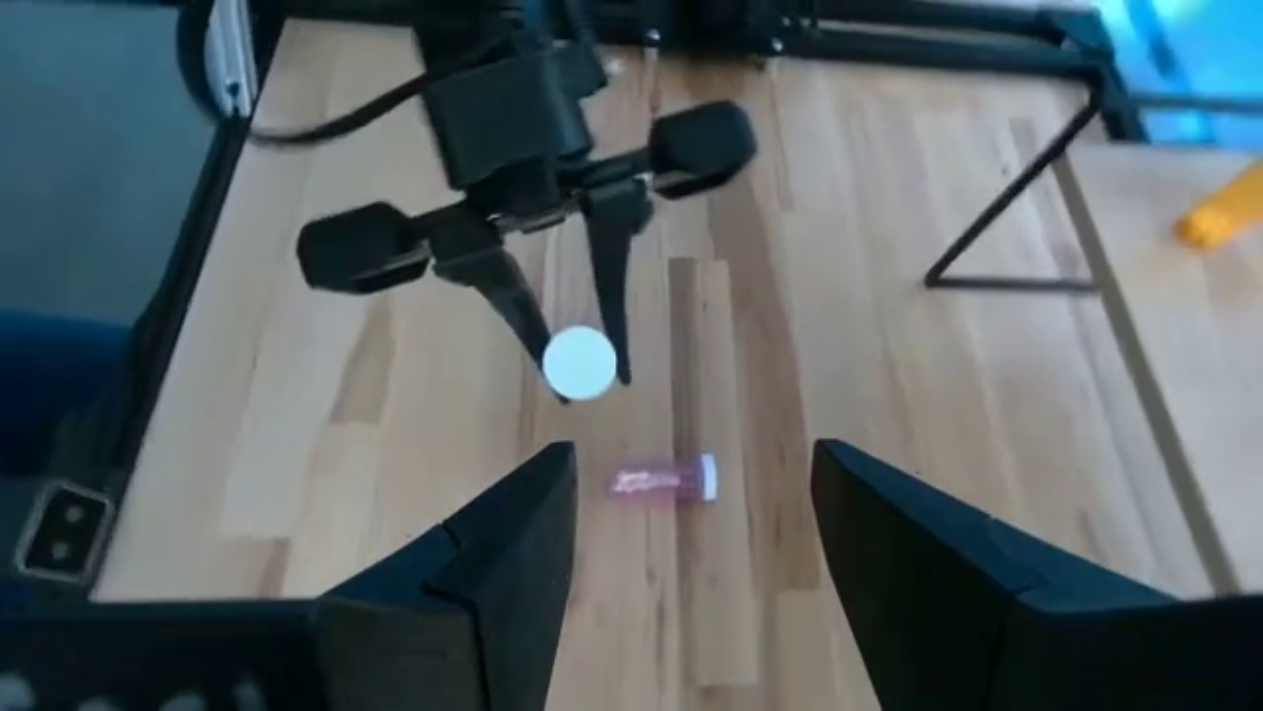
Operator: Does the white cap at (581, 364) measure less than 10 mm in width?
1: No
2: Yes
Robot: 1: No
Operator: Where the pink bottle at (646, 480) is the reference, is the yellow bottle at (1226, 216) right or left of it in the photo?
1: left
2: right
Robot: 2: right
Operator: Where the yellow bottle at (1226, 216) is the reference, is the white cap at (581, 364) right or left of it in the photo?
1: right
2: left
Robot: 2: left
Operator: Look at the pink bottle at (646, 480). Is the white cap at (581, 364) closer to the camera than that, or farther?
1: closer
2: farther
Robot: 1: closer
